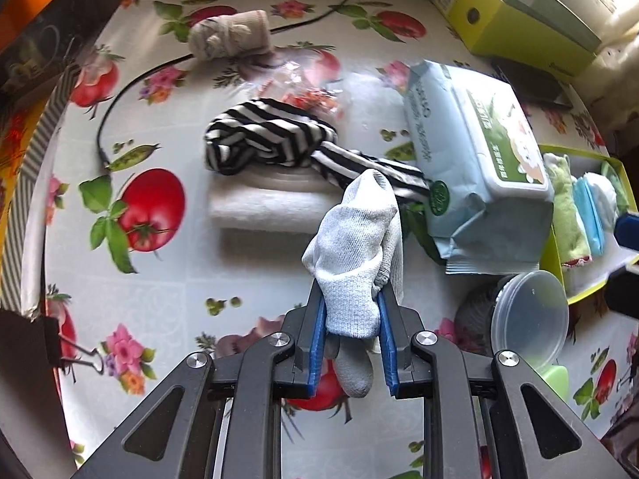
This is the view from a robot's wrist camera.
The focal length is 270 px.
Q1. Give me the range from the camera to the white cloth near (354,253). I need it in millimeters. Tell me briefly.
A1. Along the camera's viewing axis, the white cloth near (354,253) is 102 millimeters out.

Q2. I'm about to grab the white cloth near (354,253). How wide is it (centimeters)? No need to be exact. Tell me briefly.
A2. To grasp the white cloth near (354,253), the gripper must open about 5 centimeters.

